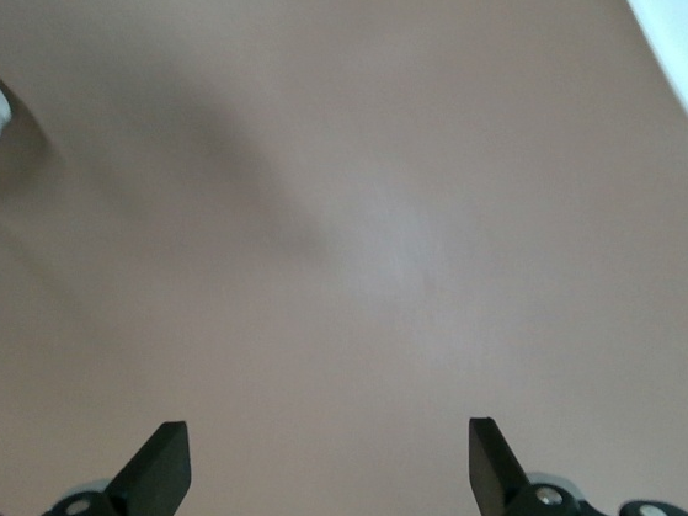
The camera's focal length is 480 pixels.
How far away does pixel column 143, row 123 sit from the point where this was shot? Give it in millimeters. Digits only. 370
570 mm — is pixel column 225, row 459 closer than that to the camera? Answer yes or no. Yes
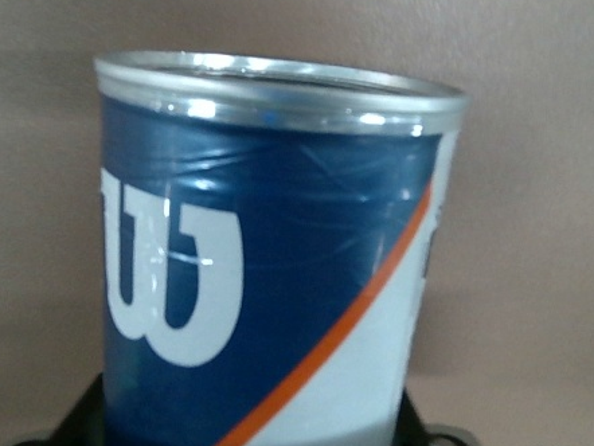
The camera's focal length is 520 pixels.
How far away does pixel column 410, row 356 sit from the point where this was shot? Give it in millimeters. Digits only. 176
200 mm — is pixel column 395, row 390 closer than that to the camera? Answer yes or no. Yes
